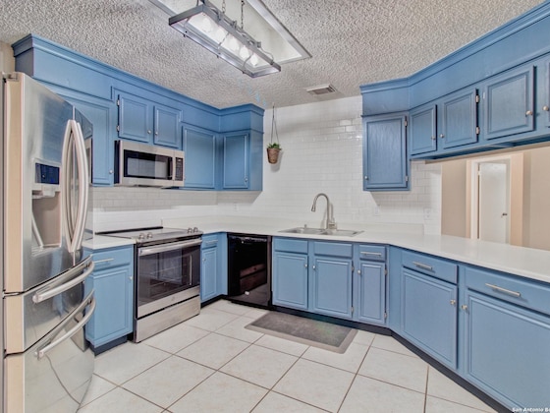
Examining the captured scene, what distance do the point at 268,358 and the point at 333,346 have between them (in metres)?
0.58

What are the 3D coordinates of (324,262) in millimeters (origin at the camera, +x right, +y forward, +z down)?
(498, 3002, 556)

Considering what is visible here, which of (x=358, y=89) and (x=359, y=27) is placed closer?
(x=359, y=27)

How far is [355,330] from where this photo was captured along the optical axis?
2862 mm

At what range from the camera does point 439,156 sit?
111 inches

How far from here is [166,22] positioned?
207cm

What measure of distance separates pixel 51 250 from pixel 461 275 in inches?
94.3

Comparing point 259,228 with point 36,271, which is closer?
point 36,271

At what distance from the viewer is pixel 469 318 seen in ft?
6.28

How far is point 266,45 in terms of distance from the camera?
2564 mm

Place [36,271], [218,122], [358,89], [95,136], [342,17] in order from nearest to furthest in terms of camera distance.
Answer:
[36,271] → [342,17] → [95,136] → [358,89] → [218,122]

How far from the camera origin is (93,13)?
77.7 inches

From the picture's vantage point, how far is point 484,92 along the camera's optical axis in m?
2.18

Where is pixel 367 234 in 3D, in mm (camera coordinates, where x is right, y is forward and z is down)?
(967, 3108, 291)

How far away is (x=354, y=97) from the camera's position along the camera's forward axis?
3.49m

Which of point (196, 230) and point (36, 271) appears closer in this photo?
point (36, 271)

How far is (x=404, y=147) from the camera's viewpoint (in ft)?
9.72

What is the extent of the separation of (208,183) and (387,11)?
2739 mm

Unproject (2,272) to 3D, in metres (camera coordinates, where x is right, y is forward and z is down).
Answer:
(-1.12, 1.26, 0.27)

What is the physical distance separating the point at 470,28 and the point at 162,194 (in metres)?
3.33

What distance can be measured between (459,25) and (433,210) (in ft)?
5.54

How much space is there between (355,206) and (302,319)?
1383 millimetres

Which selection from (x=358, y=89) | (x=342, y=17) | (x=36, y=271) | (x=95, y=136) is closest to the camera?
(x=36, y=271)
